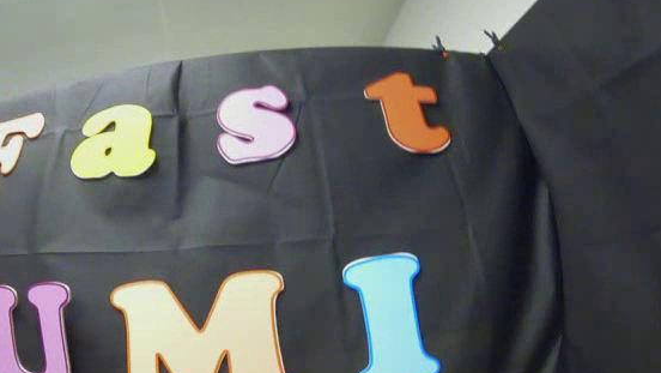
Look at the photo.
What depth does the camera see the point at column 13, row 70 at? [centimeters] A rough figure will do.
approx. 202 centimeters

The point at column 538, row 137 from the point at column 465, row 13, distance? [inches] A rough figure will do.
approx. 38 inches

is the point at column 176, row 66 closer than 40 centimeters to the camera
no

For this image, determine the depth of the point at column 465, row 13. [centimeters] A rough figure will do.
approx. 157 centimeters

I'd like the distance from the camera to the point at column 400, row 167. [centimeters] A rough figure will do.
approx. 92 centimeters

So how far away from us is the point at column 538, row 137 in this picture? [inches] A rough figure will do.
approx. 38 inches

